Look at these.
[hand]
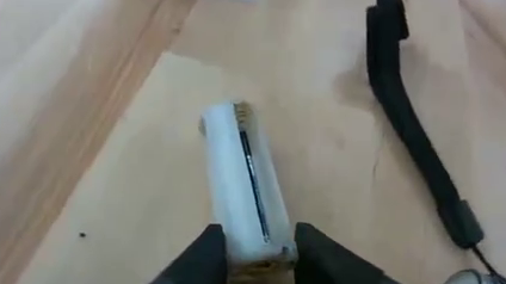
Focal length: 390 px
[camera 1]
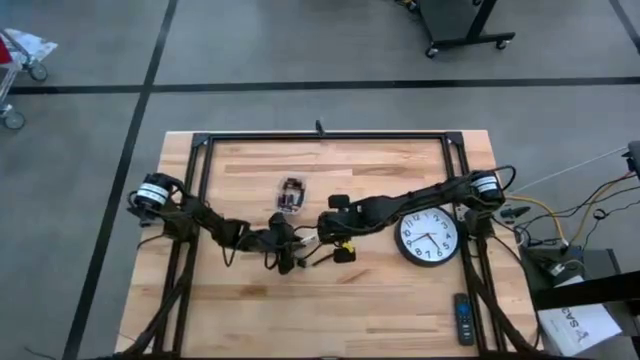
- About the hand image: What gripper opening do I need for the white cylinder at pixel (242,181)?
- That'd be about 1.9 cm.
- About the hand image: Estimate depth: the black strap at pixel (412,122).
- It's 15.2 cm away.
